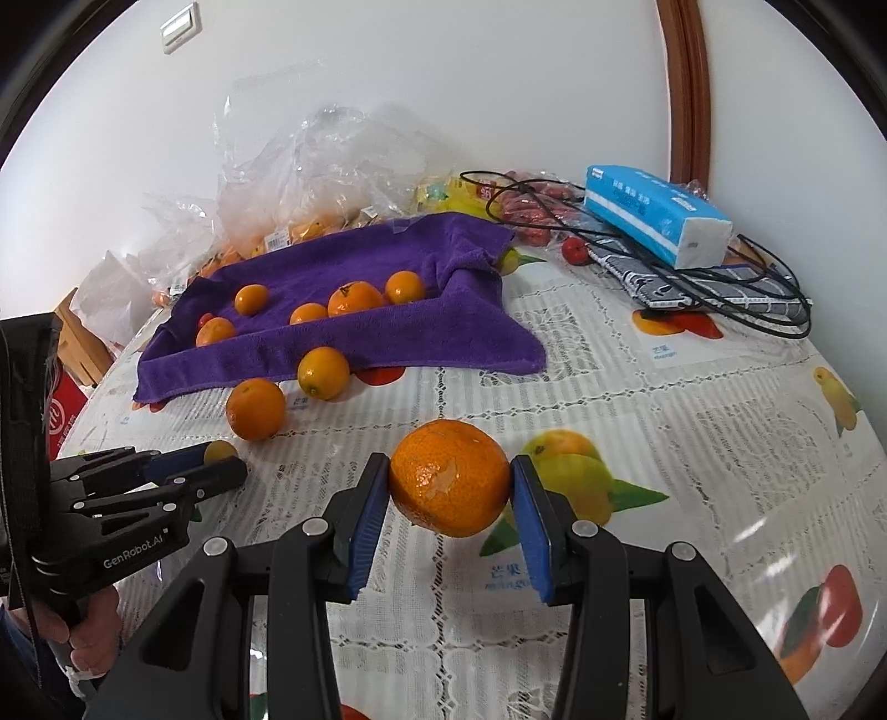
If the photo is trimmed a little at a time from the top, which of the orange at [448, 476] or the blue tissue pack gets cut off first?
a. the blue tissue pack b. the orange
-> a. the blue tissue pack
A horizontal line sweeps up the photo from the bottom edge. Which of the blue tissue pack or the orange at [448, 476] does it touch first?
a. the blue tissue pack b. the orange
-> b. the orange
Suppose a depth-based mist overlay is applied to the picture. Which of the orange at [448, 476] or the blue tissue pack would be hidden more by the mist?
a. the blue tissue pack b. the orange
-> a. the blue tissue pack
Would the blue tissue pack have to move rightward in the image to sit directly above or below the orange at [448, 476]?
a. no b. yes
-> a. no
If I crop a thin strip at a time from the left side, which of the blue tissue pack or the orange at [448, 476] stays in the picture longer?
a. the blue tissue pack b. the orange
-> a. the blue tissue pack
